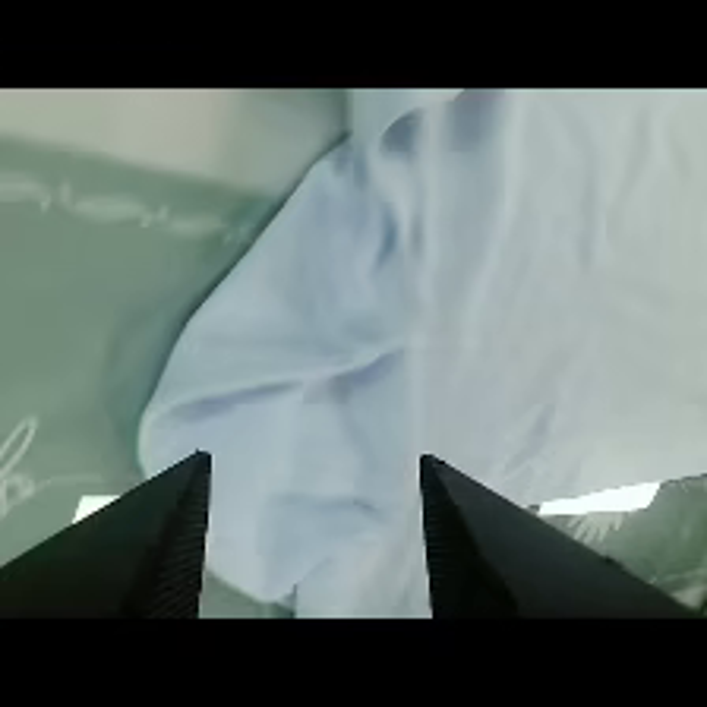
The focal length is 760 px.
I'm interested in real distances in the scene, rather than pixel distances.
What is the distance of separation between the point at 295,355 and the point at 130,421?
0.077m

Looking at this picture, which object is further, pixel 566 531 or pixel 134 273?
pixel 566 531

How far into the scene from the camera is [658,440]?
0.569m

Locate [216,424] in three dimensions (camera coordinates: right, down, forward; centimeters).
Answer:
(-4.7, 2.4, 31.2)

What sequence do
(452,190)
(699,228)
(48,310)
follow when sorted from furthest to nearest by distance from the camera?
(699,228) → (452,190) → (48,310)

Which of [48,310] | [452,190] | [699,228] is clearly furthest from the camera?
[699,228]

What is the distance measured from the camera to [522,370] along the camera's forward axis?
43.4cm

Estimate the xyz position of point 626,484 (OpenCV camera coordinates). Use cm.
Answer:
(22.1, 8.9, 56.5)

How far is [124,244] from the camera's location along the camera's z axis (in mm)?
262

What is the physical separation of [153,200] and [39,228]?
4.0cm

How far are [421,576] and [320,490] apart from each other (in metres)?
0.120

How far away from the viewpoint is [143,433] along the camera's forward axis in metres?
0.285

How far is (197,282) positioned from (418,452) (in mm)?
171

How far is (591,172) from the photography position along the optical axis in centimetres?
40.6

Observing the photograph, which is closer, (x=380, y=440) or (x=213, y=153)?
(x=213, y=153)

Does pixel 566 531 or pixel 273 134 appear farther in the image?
pixel 566 531

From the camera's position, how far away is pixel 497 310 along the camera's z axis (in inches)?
15.84

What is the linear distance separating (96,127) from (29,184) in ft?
0.091

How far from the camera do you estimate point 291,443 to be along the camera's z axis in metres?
0.343

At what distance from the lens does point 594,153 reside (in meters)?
0.401

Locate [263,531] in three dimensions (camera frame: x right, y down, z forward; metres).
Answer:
(-0.031, 0.077, 0.351)

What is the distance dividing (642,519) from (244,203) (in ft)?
1.520

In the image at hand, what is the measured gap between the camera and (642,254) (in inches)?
18.39
